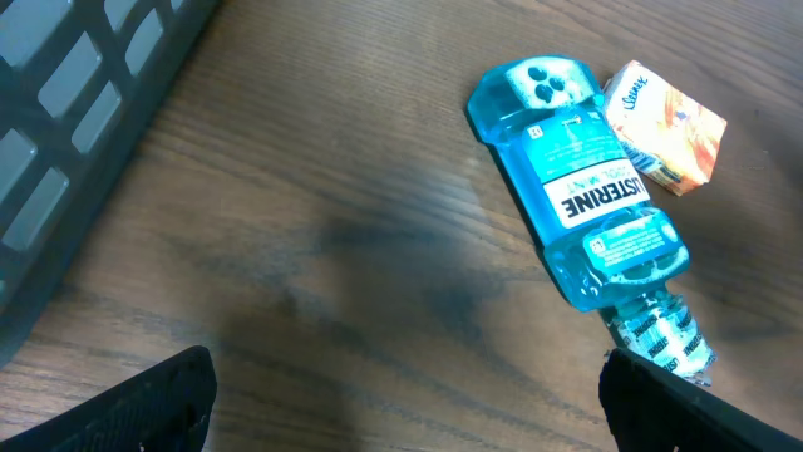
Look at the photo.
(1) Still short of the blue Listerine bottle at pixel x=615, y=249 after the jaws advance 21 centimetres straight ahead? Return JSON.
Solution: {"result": false}
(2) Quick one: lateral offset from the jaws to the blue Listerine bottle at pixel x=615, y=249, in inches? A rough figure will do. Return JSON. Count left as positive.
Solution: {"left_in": -4}
